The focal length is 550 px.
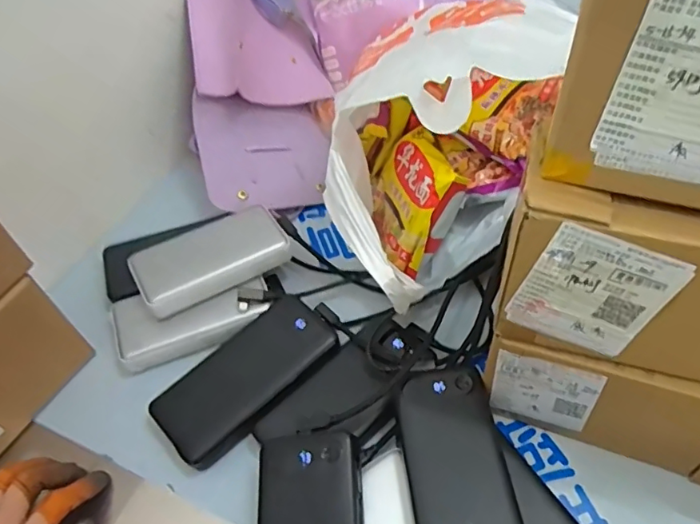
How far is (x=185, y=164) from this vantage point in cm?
67.3

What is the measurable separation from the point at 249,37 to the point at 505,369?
479mm

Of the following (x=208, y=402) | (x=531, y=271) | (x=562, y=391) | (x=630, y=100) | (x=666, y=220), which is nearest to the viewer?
(x=630, y=100)

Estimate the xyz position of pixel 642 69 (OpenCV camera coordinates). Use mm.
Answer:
(135, -89, 244)

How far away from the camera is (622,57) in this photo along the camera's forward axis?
24.4cm

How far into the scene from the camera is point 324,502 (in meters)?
0.38

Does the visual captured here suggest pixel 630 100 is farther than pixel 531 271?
No

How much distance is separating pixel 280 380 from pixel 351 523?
137 millimetres

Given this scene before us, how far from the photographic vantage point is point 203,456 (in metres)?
0.45

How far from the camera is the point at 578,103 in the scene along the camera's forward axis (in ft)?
0.88

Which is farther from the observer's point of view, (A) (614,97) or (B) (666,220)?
(B) (666,220)

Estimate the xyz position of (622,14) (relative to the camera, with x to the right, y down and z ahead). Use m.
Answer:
(0.118, -0.107, 0.231)

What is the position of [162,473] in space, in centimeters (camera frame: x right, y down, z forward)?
(-14.8, 17.0, 45.2)

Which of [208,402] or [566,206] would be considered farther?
[208,402]

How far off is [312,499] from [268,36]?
53.4cm

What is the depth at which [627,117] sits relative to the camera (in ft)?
0.86

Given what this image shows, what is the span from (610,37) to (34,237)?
741 millimetres

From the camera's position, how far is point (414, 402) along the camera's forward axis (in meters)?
0.43

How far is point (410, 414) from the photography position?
421mm

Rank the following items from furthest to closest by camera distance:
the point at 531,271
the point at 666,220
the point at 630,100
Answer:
the point at 531,271, the point at 666,220, the point at 630,100

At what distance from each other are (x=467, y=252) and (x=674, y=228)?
0.23 meters

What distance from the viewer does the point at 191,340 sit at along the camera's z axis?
509mm

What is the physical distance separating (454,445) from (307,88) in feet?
1.61
